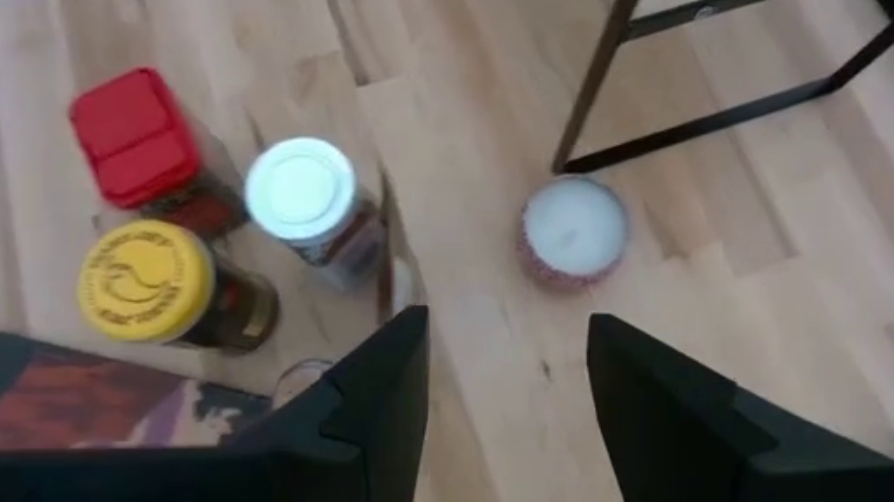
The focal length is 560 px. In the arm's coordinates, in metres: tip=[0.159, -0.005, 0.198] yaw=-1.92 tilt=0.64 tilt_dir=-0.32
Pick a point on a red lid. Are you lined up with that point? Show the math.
Red lid: at (133, 131)
Spot straight below the gripper: (485, 374)
Error right in the image ≈ -0.168 m
Error up in the image ≈ 0.107 m
Image right, in the arm's axes = (cos(yaw), sin(yaw)) = (cos(-1.92), sin(-1.92)) = (-0.342, -0.940)
Image up, in the arm's axes = (-sin(yaw), cos(yaw)) = (0.940, -0.342)
Move = error right · image right + error up · image up = -0.168 · (-0.342, -0.940) + 0.107 · (0.940, -0.342) = (0.158, 0.121) m
Target = tip + move = (0.159, -0.005) + (0.158, 0.121) = (0.317, 0.116) m
Distance to move = √(0.158² + 0.121²) = 0.199 m
Lined up (within 0.02 m)? 0.199 ≥ 0.02, so no
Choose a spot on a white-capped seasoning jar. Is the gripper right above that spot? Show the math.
White-capped seasoning jar: at (309, 206)
Spot straight below the gripper: (485, 374)
Error right in the image ≈ -0.074 m
Error up in the image ≈ 0.062 m
Image right, in the arm's axes = (cos(yaw), sin(yaw)) = (cos(-1.92), sin(-1.92)) = (-0.342, -0.940)
Image up, in the arm's axes = (-sin(yaw), cos(yaw)) = (0.940, -0.342)
Move = error right · image right + error up · image up = -0.074 · (-0.342, -0.940) + 0.062 · (0.940, -0.342) = (0.084, 0.048) m
Target = tip + move = (0.159, -0.005) + (0.084, 0.048) = (0.243, 0.043) m
Distance to move = √(0.084² + 0.048²) = 0.097 m
Lined up (within 0.02 m)? 0.097 ≥ 0.02, so no
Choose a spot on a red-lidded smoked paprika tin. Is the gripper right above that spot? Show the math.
Red-lidded smoked paprika tin: at (159, 180)
Spot straight below the gripper: (485, 374)
Error right in the image ≈ -0.152 m
Error up in the image ≈ 0.083 m
Image right, in the arm's axes = (cos(yaw), sin(yaw)) = (cos(-1.92), sin(-1.92)) = (-0.342, -0.940)
Image up, in the arm's axes = (-sin(yaw), cos(yaw)) = (0.940, -0.342)
Move = error right · image right + error up · image up = -0.152 · (-0.342, -0.940) + 0.083 · (0.940, -0.342) = (0.130, 0.114) m
Target = tip + move = (0.159, -0.005) + (0.130, 0.114) = (0.289, 0.109) m
Distance to move = √(0.130² + 0.114²) = 0.173 m
Lined up (within 0.02 m)? 0.173 ≥ 0.02, so no
